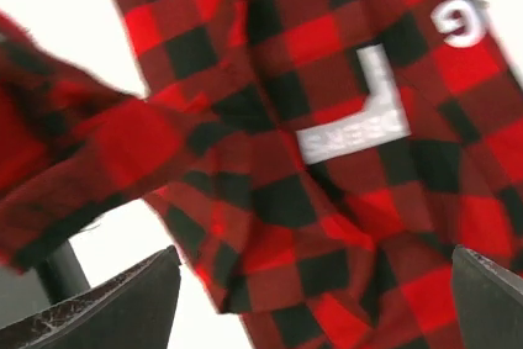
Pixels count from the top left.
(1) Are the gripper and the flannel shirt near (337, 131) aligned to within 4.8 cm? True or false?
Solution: false
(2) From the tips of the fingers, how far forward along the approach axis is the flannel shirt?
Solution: 18.8 cm
